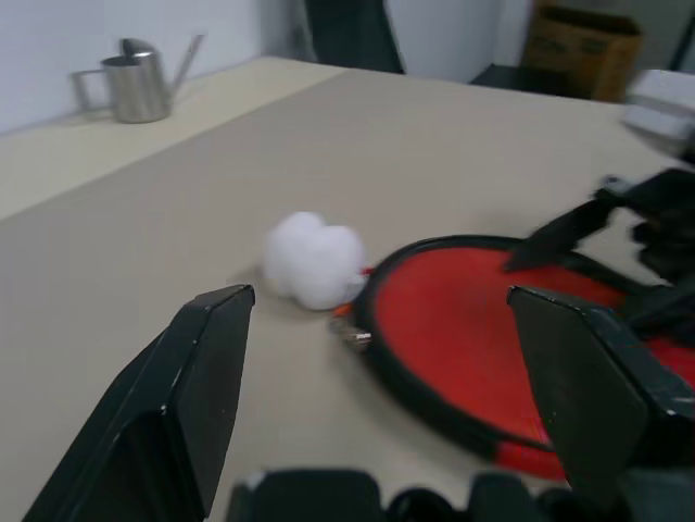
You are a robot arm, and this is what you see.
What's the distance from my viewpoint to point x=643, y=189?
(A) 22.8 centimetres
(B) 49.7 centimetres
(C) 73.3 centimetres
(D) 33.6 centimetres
(A) 22.8 centimetres

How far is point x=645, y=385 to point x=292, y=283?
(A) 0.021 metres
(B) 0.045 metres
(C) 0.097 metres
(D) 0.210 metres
(D) 0.210 metres

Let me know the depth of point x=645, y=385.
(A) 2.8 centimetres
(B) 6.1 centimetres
(B) 6.1 centimetres

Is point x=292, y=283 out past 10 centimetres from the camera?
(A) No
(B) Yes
(B) Yes

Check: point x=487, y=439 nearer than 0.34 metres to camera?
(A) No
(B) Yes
(B) Yes

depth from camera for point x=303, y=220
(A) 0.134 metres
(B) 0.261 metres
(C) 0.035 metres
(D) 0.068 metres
(B) 0.261 metres

